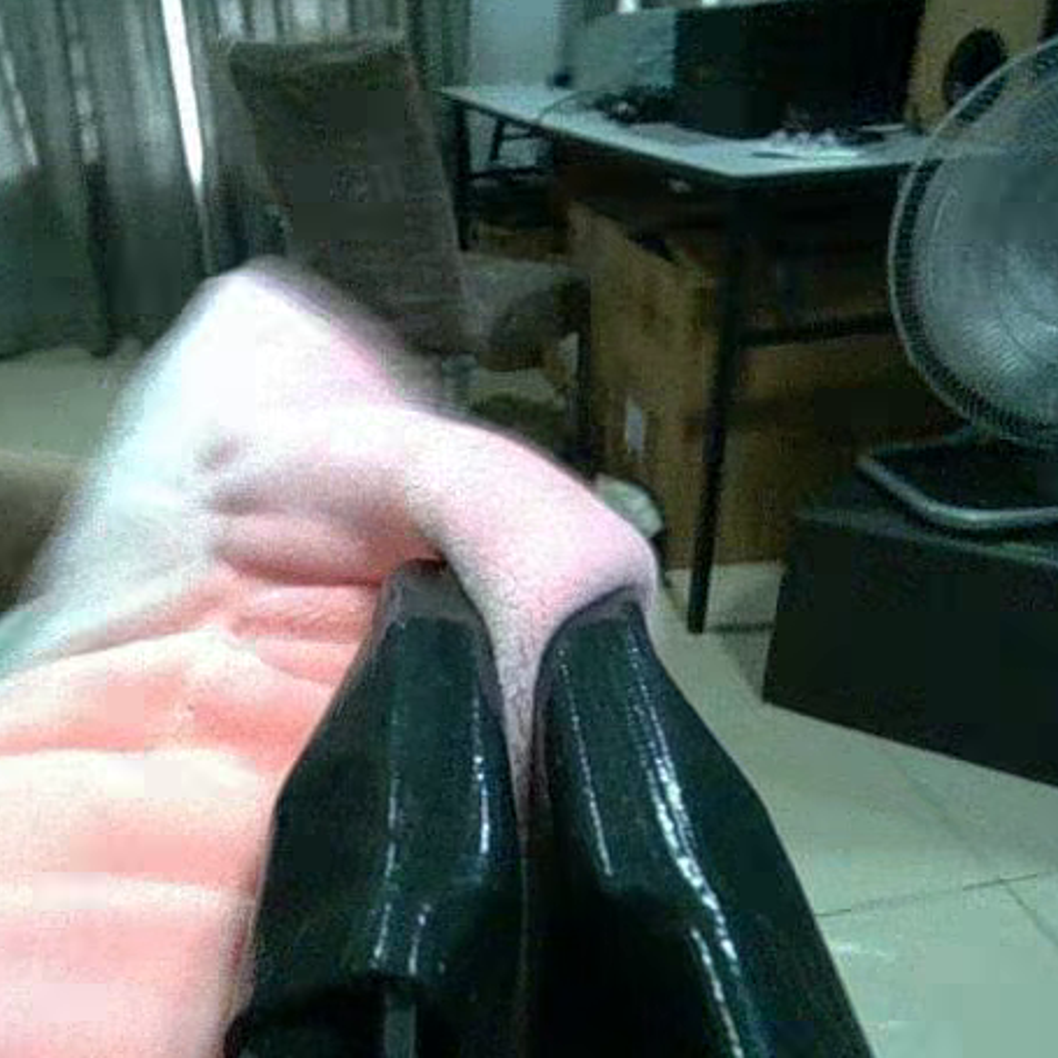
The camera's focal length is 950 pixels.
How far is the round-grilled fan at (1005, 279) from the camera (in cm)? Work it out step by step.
Actual size ≈ 48.3 cm
Edge pixels: (1005, 66), (1005, 526)
Size in the image = 526 - 66 = 460 px
Depth = focal length · actual size / size in the image = 950 · 48.3 / 460 = 99.8 cm
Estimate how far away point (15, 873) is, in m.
0.09
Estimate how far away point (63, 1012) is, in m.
0.07
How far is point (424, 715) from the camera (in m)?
0.07
